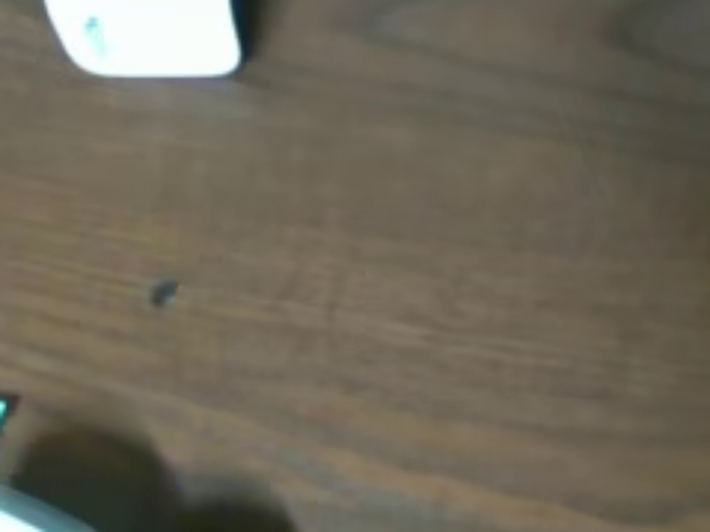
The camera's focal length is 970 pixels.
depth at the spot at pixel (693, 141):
474 millimetres
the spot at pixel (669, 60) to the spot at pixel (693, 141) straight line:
44 millimetres
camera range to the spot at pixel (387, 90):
497 millimetres
